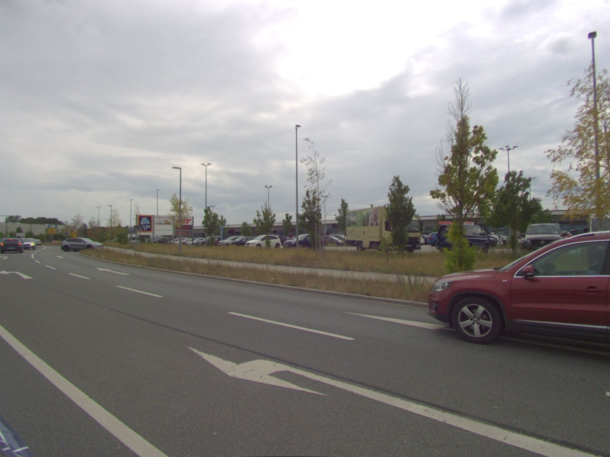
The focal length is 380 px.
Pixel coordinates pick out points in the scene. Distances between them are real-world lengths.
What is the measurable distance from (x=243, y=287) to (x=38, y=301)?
5.63 metres

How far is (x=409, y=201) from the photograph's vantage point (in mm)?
25001

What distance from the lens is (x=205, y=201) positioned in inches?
1880

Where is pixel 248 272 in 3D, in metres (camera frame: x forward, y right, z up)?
(15.35, -2.29, -1.75)

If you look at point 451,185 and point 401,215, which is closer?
point 451,185

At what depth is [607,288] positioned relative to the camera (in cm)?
477

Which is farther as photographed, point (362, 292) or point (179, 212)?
point (179, 212)

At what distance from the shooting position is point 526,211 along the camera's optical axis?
19.6 meters

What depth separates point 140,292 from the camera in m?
10.7

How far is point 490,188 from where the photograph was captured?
9.42m

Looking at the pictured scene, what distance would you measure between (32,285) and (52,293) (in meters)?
2.62

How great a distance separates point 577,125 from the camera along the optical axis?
14.0m

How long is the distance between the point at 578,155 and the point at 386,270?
25.3 feet

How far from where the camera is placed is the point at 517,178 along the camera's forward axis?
20.5m

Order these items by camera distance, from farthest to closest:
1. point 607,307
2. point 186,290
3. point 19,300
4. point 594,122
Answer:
point 594,122
point 186,290
point 19,300
point 607,307

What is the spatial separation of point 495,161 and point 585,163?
21.6ft

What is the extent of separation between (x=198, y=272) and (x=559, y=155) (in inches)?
575

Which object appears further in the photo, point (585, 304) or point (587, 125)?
point (587, 125)

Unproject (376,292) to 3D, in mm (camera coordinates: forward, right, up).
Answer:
(10815, 2008, -1759)

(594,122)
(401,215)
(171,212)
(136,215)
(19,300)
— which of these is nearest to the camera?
(19,300)

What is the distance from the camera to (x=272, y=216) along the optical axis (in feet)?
115

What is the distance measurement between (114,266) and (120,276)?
23.1 feet

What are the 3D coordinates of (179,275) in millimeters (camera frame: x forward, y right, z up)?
(16527, -5512, -1996)
